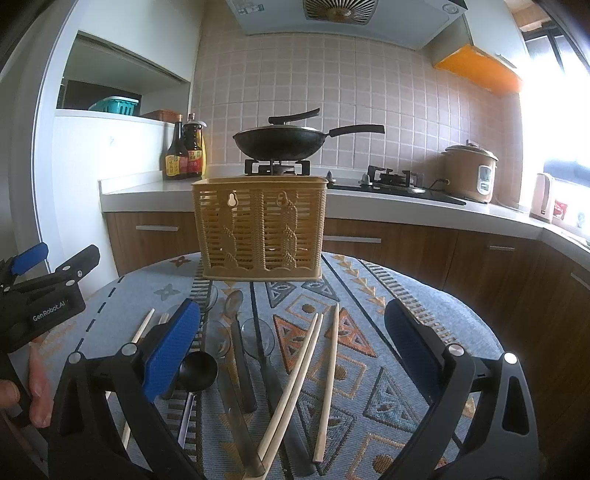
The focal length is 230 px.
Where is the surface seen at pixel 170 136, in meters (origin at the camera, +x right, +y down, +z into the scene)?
(-0.541, -0.458, 0.813)

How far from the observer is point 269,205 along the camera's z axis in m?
0.29

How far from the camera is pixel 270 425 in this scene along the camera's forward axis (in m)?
0.13

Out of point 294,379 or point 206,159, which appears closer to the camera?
point 294,379

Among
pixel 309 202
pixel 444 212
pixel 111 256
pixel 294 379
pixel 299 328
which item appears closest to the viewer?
pixel 294 379

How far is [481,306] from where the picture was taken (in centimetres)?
54.4

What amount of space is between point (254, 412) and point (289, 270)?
210 mm

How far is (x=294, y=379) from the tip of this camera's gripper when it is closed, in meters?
0.10

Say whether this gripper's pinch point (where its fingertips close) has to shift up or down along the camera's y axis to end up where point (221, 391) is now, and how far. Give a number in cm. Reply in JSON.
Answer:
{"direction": "down", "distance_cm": 9.3}

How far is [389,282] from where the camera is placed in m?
0.33

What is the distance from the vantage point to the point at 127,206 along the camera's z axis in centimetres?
48.2

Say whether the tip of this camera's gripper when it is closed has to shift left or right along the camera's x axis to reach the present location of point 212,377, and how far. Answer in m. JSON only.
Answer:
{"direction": "left", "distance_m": 0.073}

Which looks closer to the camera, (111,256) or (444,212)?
(444,212)

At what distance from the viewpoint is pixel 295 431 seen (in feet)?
0.41

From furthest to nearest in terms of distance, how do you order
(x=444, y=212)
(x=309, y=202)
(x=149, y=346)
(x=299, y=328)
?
(x=444, y=212)
(x=309, y=202)
(x=299, y=328)
(x=149, y=346)

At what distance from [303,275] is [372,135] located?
34.30 inches

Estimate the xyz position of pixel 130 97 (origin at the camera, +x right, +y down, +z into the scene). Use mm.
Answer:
(-862, -754, 777)

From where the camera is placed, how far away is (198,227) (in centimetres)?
30.0

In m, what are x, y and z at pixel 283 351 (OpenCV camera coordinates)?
(-0.011, 0.110, 0.208)

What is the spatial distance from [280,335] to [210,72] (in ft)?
3.92

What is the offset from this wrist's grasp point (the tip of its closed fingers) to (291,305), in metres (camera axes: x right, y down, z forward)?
(-0.004, 0.044, 0.150)

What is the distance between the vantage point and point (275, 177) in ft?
1.11

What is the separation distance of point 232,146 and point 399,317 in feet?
3.49

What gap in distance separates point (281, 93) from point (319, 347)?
103.4 cm

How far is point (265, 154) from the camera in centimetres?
65.5

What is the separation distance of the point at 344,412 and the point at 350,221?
1.247 ft
